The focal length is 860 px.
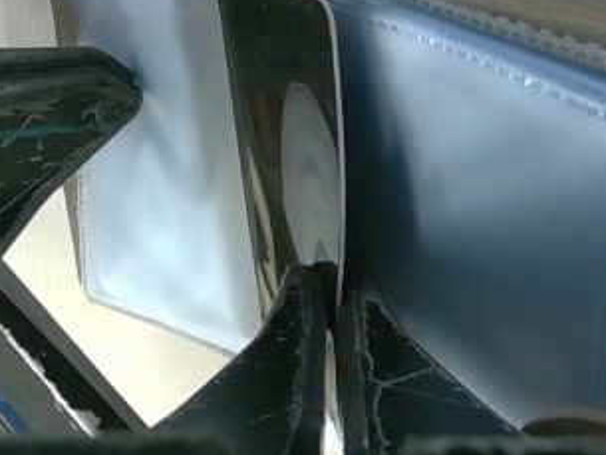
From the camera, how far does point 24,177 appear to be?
0.558ft

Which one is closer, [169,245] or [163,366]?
[169,245]

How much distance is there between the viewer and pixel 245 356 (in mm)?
102

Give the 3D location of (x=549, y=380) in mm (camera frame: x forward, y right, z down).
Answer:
(127, 37, 23)

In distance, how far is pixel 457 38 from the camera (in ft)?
0.363

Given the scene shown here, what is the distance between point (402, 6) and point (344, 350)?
0.047 metres

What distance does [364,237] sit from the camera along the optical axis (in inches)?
5.52

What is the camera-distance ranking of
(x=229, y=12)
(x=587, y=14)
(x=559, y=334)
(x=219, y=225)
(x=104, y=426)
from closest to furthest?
(x=587, y=14), (x=559, y=334), (x=229, y=12), (x=219, y=225), (x=104, y=426)

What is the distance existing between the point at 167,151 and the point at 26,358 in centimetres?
17.5

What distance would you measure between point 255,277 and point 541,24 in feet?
0.303

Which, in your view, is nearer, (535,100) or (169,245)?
(535,100)

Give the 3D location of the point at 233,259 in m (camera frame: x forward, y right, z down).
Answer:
(0.184, -0.014, 0.007)

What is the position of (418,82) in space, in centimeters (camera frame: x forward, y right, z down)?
(11.8, 1.6, -2.0)

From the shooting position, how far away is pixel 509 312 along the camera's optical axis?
0.127m

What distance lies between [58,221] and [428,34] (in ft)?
0.538

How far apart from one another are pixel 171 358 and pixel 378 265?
4.42 inches

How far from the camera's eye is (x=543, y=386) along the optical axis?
0.423ft

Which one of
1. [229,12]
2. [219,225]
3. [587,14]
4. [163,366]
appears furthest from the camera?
[163,366]

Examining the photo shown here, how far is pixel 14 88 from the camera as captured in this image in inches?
6.26

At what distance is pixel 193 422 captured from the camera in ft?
0.272

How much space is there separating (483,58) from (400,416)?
1.94 inches

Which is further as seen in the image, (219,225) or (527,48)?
(219,225)

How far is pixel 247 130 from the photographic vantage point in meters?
0.157
